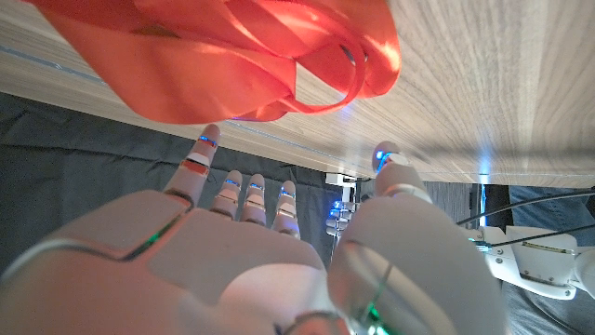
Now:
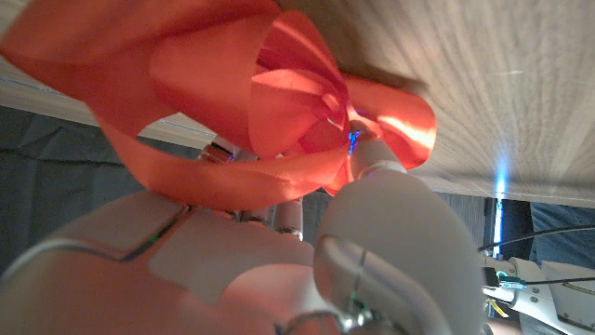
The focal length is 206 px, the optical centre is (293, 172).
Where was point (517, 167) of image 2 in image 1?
[488, 129]
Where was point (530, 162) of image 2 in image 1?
[498, 118]
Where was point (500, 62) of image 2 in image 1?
out of view
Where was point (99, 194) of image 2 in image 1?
[71, 183]
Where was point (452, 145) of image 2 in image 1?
[421, 98]
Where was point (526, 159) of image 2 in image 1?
[494, 113]
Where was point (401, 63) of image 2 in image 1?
out of view
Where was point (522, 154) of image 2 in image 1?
[488, 104]
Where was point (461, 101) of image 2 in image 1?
[414, 16]
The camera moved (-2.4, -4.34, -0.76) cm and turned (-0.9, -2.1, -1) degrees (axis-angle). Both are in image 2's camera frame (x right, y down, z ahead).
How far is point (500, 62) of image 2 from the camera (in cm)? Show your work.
In image 1: out of view, so can't triangulate
Depth by eye ≈ 8.4 cm
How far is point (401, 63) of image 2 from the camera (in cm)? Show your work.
In image 1: out of view, so can't triangulate
Depth by eye ≈ 9.4 cm
